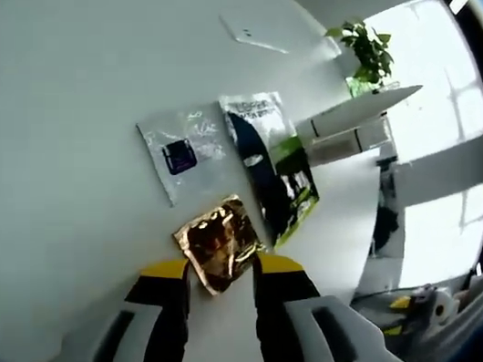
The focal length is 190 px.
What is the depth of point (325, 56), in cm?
61.0
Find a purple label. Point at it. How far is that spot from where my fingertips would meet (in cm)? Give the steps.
Where the fingertips would meet: pixel (219, 242), depth ≈ 12.4 cm
Purple label: pixel (183, 154), depth ≈ 14.0 cm
Ahead = object depth - fingertip depth = 14.0 - 12.4 = 1.6 cm
Right of the fingertips ≈ -2.6 cm
Down from the fingertips ≈ -6.0 cm
Straight-line distance = sqrt(ahead^2 + right^2 + down^2) = sqrt(1.6^2 + (-2.6)^2 + (-6.0)^2) = 6.7 cm
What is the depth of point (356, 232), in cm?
36.2
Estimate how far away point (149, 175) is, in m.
0.123
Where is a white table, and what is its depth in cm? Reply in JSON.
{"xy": [64, 177], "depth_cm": 8.7}
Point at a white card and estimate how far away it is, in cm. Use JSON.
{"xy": [251, 31], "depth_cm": 26.2}
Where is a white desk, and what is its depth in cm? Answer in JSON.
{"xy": [343, 213], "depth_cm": 31.2}
